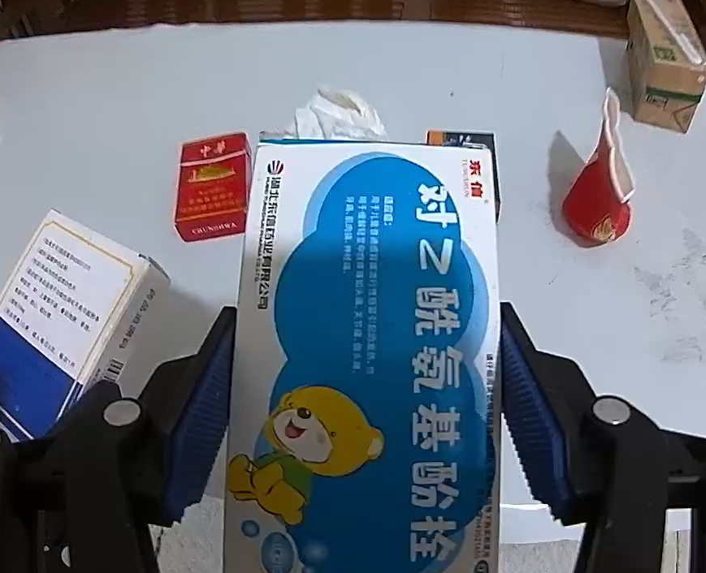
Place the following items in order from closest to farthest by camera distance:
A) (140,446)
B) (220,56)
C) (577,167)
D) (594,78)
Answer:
(140,446) < (577,167) < (594,78) < (220,56)

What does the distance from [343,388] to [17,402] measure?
0.129m

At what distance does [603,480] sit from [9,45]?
0.875 m

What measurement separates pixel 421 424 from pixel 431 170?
0.059m

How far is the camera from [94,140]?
0.436 m

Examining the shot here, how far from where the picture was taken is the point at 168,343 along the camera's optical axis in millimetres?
319

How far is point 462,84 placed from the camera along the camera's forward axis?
1.402 ft

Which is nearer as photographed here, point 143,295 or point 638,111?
point 143,295

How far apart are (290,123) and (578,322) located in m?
0.287

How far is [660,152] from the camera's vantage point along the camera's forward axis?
1.186 ft

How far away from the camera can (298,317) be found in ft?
0.356

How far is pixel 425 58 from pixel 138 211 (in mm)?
307

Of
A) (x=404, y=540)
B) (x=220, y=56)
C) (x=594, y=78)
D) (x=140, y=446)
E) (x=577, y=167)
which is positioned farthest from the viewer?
(x=220, y=56)

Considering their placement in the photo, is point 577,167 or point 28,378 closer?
point 28,378

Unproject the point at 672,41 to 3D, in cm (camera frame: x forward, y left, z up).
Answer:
(32.2, -27.2, 19.4)

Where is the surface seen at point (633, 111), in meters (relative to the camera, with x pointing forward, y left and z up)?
(0.388, -0.259, 0.151)

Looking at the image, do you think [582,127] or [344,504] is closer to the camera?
[344,504]

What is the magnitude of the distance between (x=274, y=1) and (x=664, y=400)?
1101mm

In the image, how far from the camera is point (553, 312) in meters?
0.304

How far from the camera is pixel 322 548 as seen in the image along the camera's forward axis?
3.81 inches

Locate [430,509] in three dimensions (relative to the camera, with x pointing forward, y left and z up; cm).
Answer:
(9.8, -1.6, -4.8)

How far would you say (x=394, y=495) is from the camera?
3.88 inches

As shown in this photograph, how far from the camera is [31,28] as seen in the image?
1.069 meters
